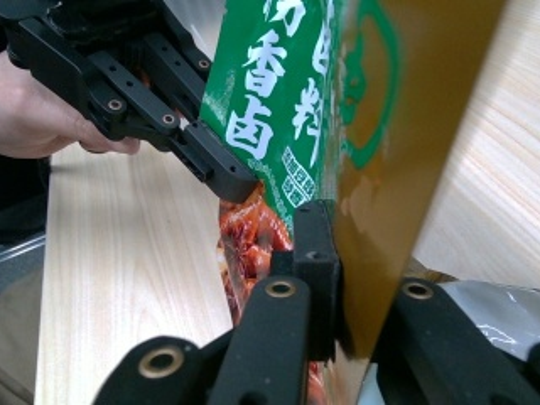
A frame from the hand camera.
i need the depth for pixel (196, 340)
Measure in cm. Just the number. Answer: 21.7
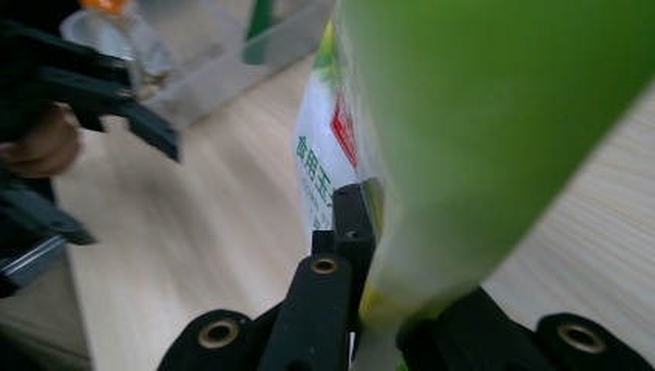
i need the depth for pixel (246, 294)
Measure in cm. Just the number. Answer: 23.2
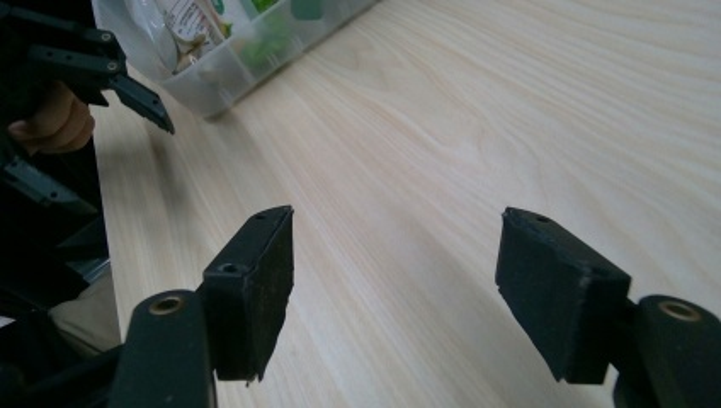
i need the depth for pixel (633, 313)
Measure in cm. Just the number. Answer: 6.8
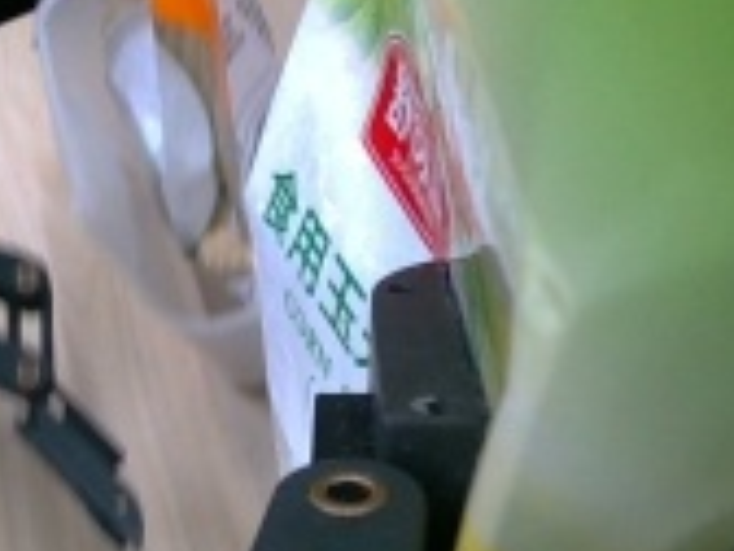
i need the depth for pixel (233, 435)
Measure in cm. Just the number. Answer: 32.1
